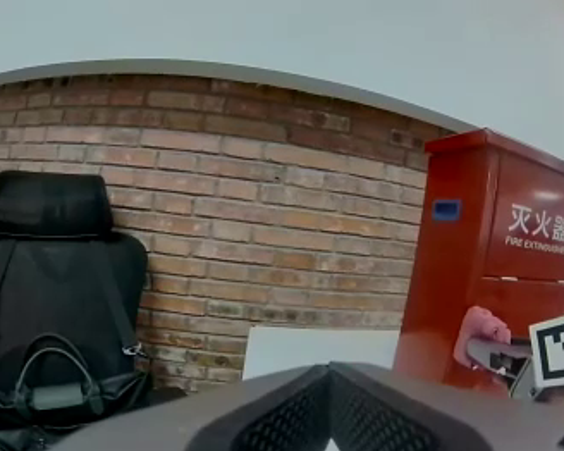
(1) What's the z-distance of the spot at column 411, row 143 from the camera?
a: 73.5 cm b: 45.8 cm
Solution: a
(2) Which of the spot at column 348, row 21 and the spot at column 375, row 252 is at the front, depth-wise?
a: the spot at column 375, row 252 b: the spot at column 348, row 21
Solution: b
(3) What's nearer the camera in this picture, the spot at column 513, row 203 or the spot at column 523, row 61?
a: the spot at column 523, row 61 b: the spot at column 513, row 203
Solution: b
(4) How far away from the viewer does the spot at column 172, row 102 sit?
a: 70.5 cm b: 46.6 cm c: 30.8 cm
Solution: a
